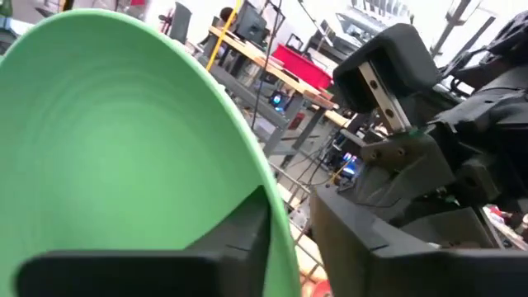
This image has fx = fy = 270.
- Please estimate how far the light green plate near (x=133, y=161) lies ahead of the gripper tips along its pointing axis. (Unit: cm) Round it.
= 5
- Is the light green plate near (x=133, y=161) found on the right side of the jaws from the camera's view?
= Nope.
